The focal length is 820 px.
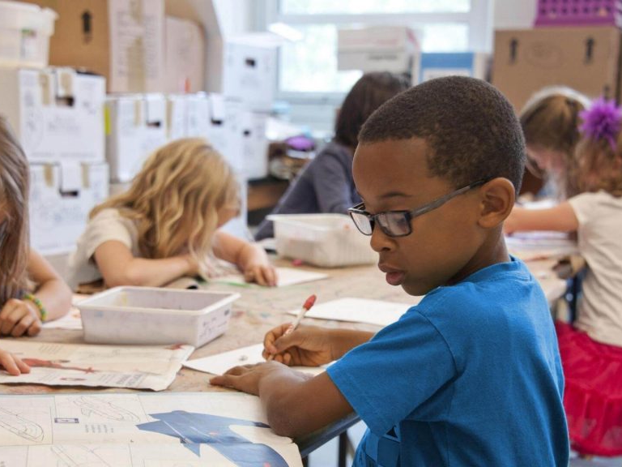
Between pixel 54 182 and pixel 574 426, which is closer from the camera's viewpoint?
pixel 574 426

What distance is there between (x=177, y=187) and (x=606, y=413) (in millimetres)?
1156

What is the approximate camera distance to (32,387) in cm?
103

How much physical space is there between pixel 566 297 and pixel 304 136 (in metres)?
2.09

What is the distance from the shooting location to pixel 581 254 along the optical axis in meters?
2.25

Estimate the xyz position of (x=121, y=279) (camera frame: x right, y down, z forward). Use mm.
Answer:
(-390, 94, 1678)

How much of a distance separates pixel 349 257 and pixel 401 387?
123 cm

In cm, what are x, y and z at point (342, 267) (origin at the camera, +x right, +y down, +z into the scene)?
(8, 9, 204)

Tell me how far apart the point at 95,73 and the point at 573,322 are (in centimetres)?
183

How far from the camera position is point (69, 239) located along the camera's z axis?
2.75 meters

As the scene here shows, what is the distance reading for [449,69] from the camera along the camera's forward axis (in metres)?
3.98

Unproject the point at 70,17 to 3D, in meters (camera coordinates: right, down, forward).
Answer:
(-0.91, -0.82, 3.09)

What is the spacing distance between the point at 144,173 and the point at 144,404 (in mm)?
1017

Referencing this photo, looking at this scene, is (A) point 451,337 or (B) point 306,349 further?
(B) point 306,349

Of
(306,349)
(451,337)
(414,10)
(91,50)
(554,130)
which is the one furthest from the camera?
(414,10)

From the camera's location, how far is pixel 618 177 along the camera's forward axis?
2207mm

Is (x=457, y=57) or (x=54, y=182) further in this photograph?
(x=457, y=57)

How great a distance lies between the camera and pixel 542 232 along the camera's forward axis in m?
2.63

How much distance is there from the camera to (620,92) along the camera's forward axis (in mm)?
3910

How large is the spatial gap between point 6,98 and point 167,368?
1.65m

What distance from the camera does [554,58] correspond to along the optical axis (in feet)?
12.5

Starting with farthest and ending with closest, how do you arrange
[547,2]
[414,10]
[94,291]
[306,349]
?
[414,10] > [547,2] > [94,291] > [306,349]

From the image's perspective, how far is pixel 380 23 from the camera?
15.3 feet
